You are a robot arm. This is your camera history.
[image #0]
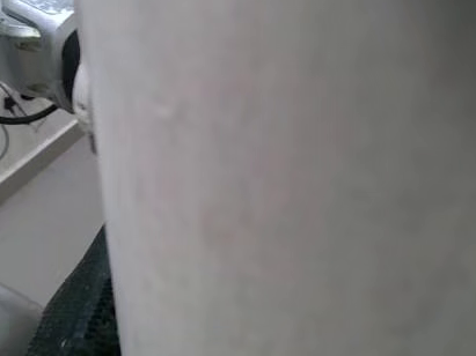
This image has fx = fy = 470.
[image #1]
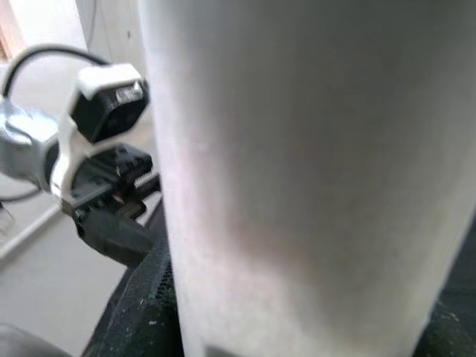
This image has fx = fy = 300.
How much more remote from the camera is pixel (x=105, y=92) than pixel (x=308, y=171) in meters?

Approximately 0.124 m.

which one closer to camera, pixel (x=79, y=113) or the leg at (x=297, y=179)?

The leg at (x=297, y=179).

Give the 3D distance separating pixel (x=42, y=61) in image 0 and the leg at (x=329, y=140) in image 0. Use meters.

Approximately 0.225 m.

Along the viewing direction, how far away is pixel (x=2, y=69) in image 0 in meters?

Approximately 0.257 m.

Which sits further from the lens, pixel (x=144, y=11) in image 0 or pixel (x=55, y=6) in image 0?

Pixel (x=55, y=6) in image 0.

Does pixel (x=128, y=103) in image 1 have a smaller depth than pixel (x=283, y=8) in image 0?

No.

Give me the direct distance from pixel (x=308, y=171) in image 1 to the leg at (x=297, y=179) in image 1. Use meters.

Approximately 0.002 m.

